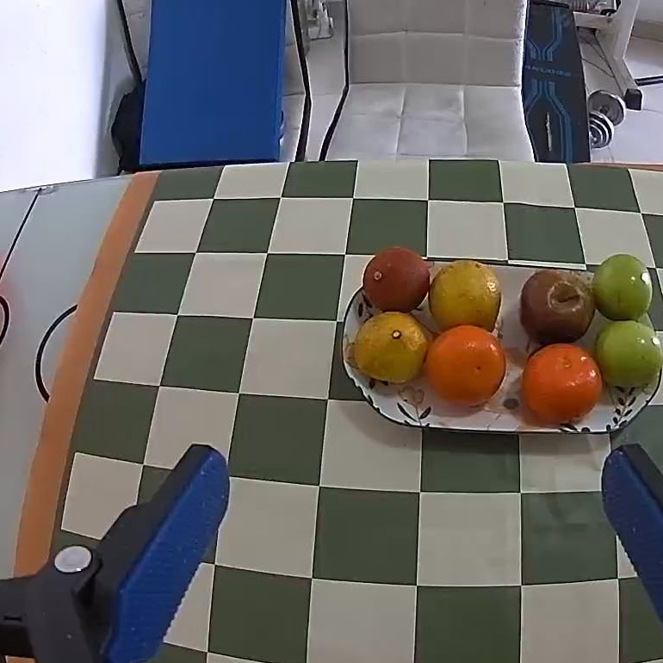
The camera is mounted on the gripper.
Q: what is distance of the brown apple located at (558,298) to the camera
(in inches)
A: roughly 16.3 in
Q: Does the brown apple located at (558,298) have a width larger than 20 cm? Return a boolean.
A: false
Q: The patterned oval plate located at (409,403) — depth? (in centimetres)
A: roughly 42.2 cm
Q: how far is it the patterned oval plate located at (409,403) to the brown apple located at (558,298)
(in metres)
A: roughly 0.147 m
